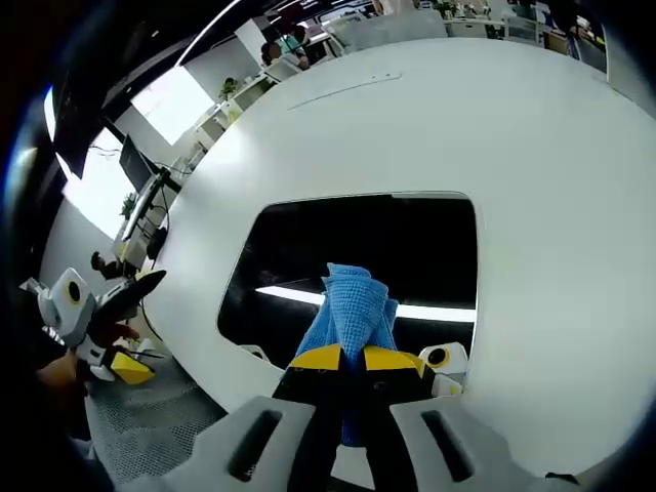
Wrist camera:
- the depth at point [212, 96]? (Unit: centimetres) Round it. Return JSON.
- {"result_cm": 329}
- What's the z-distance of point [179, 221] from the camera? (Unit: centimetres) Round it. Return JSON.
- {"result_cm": 43}
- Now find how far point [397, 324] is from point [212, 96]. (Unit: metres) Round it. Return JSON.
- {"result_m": 5.49}
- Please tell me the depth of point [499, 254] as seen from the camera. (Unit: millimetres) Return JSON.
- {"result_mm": 117}
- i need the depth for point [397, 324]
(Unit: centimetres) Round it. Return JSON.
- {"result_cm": 12}
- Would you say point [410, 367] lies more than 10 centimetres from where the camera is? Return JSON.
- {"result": false}
